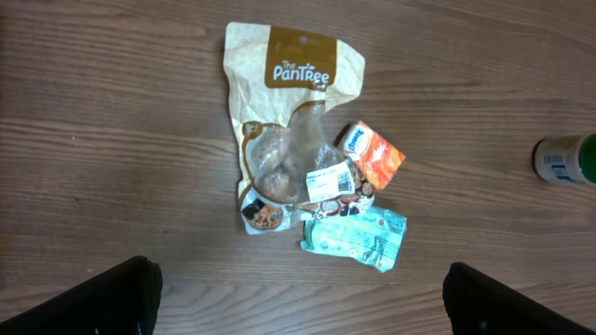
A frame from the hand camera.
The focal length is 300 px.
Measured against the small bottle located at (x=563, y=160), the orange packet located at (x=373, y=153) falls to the left in the image.
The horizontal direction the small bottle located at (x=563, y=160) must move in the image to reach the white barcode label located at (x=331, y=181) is left.
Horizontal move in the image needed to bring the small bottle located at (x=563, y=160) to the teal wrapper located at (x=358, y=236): left.
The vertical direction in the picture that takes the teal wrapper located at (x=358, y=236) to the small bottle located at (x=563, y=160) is up.
